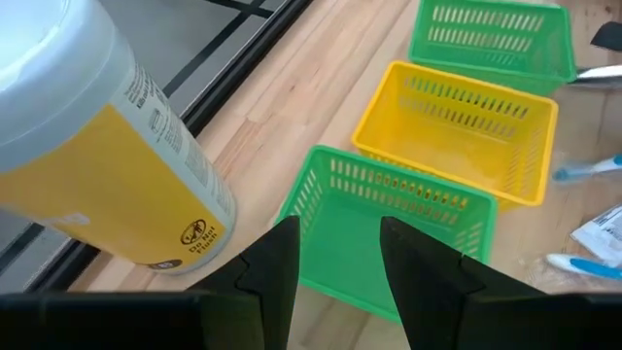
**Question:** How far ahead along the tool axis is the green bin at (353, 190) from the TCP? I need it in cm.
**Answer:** 17.7

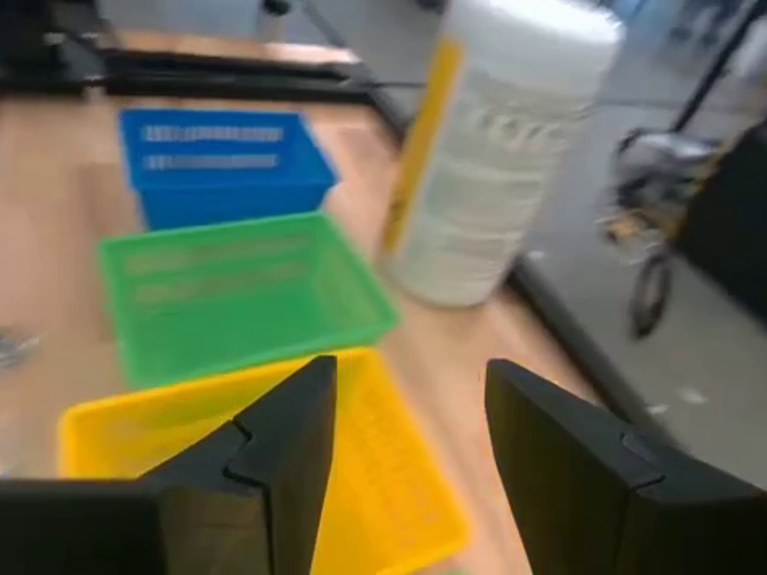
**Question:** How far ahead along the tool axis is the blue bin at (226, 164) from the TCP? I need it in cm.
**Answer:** 38.6

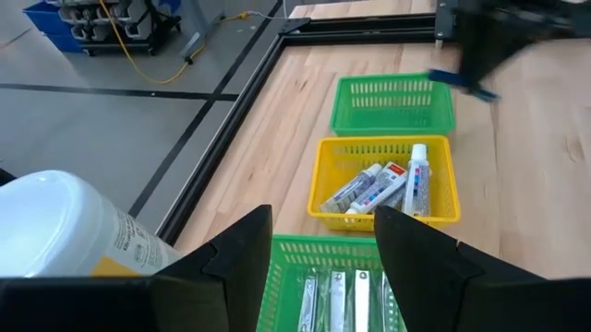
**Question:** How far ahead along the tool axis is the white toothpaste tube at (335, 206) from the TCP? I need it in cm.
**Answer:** 22.1

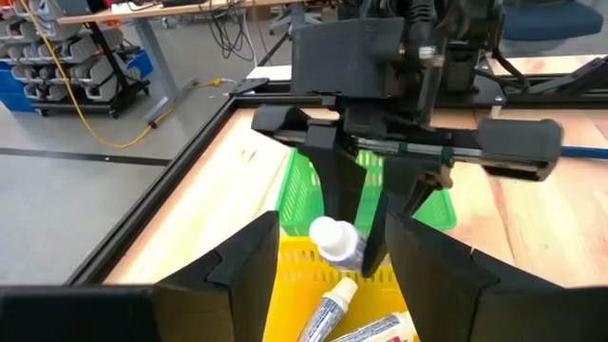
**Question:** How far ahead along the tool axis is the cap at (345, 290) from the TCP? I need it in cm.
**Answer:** 10.3

